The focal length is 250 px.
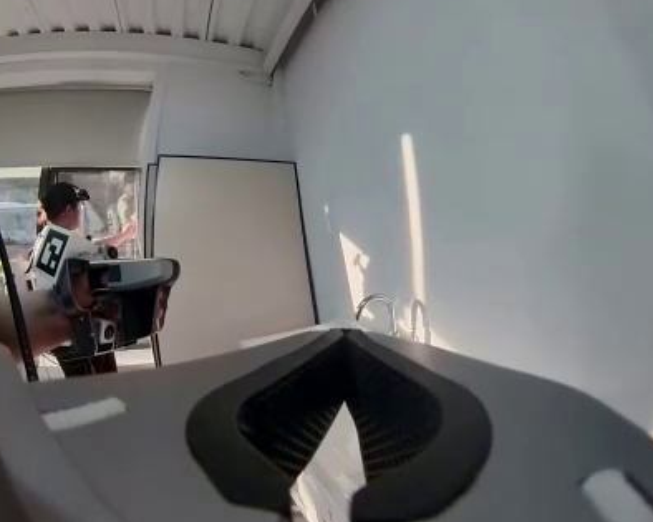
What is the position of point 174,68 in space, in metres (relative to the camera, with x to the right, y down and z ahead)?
(-1.354, -1.551, 1.579)

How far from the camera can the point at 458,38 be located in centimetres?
49.5

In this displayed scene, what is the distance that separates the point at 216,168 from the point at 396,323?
136.8 cm

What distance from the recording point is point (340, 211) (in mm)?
1213

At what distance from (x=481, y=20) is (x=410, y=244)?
0.74 m

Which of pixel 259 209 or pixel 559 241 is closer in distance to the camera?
pixel 559 241

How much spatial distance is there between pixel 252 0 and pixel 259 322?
86.56 inches

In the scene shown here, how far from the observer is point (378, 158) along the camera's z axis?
91.2 centimetres

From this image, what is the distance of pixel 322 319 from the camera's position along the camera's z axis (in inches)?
61.23

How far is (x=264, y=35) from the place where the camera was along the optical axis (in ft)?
5.16

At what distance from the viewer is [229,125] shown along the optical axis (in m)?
1.81

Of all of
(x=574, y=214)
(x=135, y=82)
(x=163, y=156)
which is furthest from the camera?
(x=135, y=82)

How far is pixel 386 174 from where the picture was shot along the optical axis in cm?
88.8

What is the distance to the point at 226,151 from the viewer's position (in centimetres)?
180.8

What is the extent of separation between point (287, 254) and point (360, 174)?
2.465 ft

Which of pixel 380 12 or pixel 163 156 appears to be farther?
pixel 163 156

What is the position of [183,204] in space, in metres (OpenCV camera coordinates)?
(-0.847, -0.300, 1.357)

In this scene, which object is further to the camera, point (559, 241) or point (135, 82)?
point (135, 82)

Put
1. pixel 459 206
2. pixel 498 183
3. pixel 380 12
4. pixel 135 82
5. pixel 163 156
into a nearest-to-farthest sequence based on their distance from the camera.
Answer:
pixel 498 183 → pixel 459 206 → pixel 380 12 → pixel 163 156 → pixel 135 82

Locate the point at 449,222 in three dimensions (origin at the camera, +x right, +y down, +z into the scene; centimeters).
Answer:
(36.2, -10.3, 67.7)

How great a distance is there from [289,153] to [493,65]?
1.55 meters

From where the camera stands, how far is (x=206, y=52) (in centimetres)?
157.1

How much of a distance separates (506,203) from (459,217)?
0.475 ft
